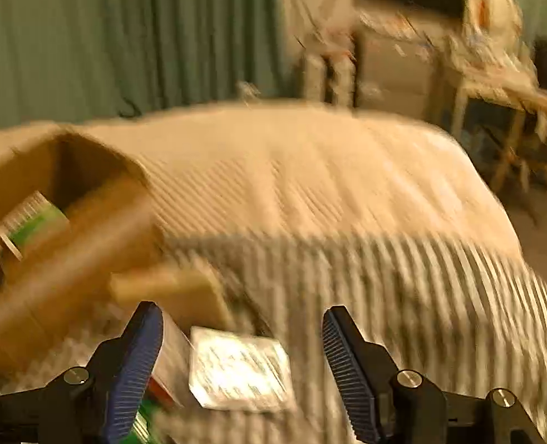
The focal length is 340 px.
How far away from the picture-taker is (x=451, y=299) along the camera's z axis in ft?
1.049

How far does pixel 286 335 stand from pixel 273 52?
2.101 metres

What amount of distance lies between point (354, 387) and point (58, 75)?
66.68 inches

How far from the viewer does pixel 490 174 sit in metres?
1.790

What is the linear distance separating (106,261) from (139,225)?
0.056m

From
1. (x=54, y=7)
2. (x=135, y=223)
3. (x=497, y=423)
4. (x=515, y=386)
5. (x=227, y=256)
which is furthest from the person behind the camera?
(x=54, y=7)

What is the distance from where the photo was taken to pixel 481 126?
1772mm

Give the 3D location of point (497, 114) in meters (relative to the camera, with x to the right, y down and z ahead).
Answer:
(1.425, -0.663, 1.758)

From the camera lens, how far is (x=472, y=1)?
1620mm

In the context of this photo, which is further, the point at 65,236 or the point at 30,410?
the point at 65,236

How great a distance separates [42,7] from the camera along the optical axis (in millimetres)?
1009

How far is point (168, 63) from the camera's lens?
2.171m

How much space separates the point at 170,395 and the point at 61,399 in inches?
9.42

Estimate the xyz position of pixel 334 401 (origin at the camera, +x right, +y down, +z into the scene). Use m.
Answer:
(0.062, 0.173, 0.297)

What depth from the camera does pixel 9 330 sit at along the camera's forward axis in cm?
24.0

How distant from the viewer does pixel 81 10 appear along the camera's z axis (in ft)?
4.195

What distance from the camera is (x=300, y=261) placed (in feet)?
1.339

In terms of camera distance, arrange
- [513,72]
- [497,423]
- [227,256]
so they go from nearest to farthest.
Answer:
1. [497,423]
2. [227,256]
3. [513,72]

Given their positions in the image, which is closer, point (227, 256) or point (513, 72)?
point (227, 256)

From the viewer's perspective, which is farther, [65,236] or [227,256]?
[227,256]

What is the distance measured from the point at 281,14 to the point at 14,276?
2172 mm

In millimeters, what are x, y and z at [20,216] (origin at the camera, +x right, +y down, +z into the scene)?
(-350, -7, 383)

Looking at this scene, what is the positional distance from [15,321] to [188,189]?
30.9cm
